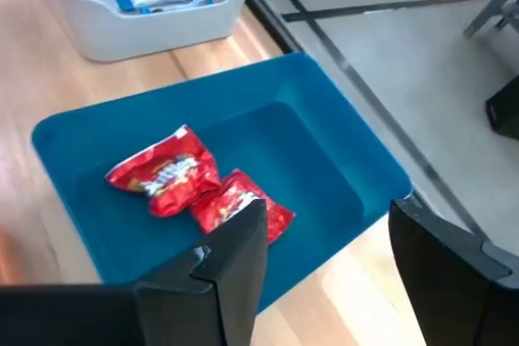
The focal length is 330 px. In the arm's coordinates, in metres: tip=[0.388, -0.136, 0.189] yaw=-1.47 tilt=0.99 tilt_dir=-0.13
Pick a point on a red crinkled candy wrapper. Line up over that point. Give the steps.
Red crinkled candy wrapper: at (170, 171)
Going straight down, the gripper lands at: (240, 313)
Gap right in the picture ≈ -0.076 m
Gap up in the picture ≈ 0.104 m
Picture right, in the arm's axes = (cos(yaw), sin(yaw)) = (cos(-1.47), sin(-1.47)) = (0.101, -0.995)
Picture up, in the arm's axes = (-sin(yaw), cos(yaw)) = (0.995, 0.101)
Move = gap right * picture right + gap up * picture up = -0.076 * (0.101, -0.995) + 0.104 * (0.995, 0.101) = (0.096, 0.086) m
Target = tip + move = (0.388, -0.136) + (0.096, 0.086) = (0.484, -0.050) m
Distance to move = sqrt(0.096^2 + 0.086^2) = 0.129 m
Lined up before moving (within 0.02 m)? 0.129 >= 0.02, so no
